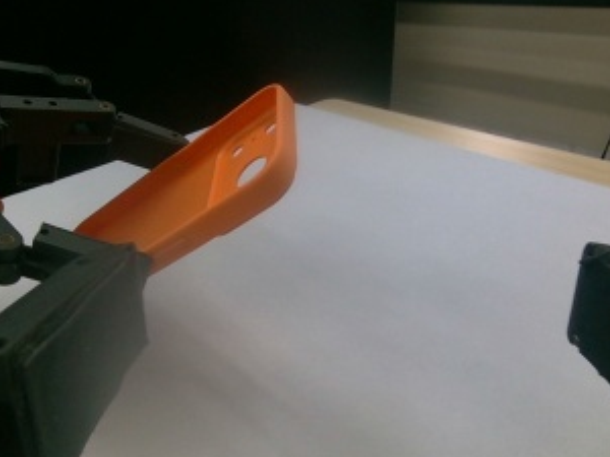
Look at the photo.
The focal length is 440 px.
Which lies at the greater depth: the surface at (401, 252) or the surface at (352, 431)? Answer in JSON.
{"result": "surface at (401, 252)"}
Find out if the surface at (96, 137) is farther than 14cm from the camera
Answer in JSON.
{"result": true}
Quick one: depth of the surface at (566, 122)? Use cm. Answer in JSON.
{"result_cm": 135.7}
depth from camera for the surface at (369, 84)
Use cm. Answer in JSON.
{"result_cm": 134.2}
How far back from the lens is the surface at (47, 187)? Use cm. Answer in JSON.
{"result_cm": 47.1}
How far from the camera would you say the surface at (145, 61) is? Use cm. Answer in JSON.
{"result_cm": 80.3}
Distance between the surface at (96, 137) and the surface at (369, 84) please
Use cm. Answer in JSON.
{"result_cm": 122.6}
